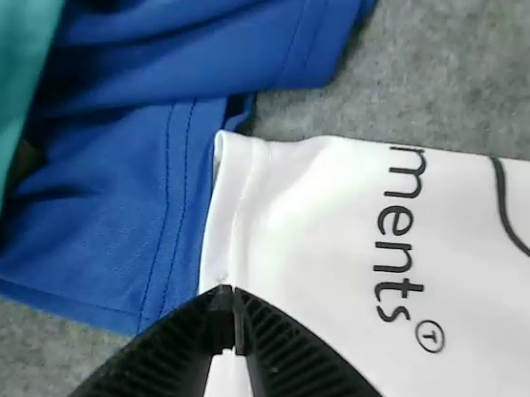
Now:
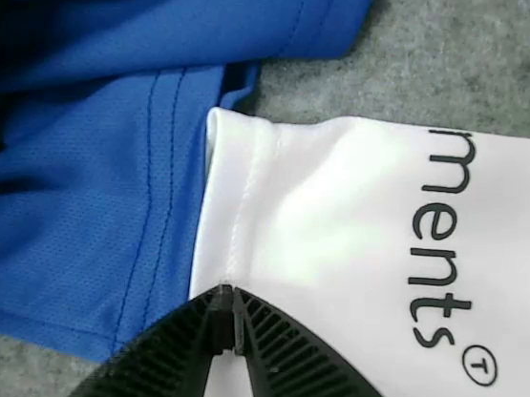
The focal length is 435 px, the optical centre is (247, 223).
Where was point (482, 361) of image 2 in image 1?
[432, 333]
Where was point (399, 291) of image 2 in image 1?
[366, 277]
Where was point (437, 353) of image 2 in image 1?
[396, 326]
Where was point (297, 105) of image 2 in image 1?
[286, 125]
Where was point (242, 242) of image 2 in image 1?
[242, 238]
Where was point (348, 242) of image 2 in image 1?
[327, 238]
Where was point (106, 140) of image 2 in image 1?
[132, 156]
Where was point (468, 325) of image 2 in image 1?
[421, 304]
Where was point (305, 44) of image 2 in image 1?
[292, 79]
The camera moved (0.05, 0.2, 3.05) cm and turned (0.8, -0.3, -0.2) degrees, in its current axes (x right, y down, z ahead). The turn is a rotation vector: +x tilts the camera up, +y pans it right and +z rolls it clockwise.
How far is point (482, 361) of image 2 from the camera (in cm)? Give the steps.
Match in image 1: (432, 333)
Lens distortion: small
Corrected for the turn = (432, 333) rotated by (-0.8, 0.3, 0.2) degrees = (435, 340)
Disparity in x = 435 - 482 = -47 px
Pixels from centre = 435 - 247 = 188 px
Depth = (focal length · move right - pixels from centre · move ahead) / disparity = (435 · 0.05 - 188 · 3.05) / (-47) = (21.75 - 573.4) / (-47) = -551.65 / (-47) = 11.7 cm
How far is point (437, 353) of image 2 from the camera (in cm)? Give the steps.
Match in image 1: (396, 326)
Lens distortion: small
Corrected for the turn = (396, 326) rotated by (-0.8, 0.3, 0.2) degrees = (399, 333)
Disparity in x = 399 - 437 = -38 px
Pixels from centre = 399 - 247 = 152 px
Depth = (focal length · move right - pixels from centre · move ahead) / disparity = (435 · 0.05 - 152 · 3.05) / (-38) = (21.75 - 463.6) / (-38) = -441.85 / (-38) = 11.6 cm
